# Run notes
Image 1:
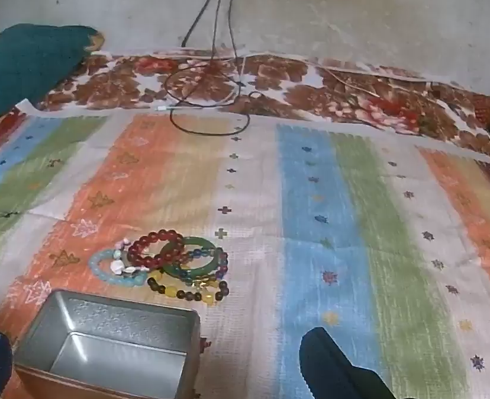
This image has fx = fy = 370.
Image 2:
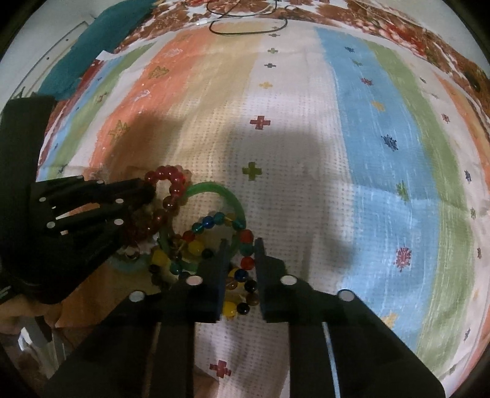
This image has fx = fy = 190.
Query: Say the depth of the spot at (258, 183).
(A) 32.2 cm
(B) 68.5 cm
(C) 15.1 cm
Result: C
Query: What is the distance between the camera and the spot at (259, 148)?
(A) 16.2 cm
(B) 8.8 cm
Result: A
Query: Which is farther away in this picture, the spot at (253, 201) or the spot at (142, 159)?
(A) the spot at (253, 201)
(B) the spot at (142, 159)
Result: B
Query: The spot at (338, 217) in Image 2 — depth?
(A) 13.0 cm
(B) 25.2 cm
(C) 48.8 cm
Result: A
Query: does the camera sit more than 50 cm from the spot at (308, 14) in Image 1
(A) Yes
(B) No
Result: A
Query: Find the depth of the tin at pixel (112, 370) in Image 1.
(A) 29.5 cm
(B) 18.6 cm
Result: A
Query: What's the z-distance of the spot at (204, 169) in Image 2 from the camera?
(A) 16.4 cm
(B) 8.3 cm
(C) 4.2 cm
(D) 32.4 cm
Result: A
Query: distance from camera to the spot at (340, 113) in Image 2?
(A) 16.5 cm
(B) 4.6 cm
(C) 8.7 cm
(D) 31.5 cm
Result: A
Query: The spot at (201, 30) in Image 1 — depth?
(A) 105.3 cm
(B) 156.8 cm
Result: A
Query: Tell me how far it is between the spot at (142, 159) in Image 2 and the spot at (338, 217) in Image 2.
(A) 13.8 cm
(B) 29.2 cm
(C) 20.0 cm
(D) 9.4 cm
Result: C
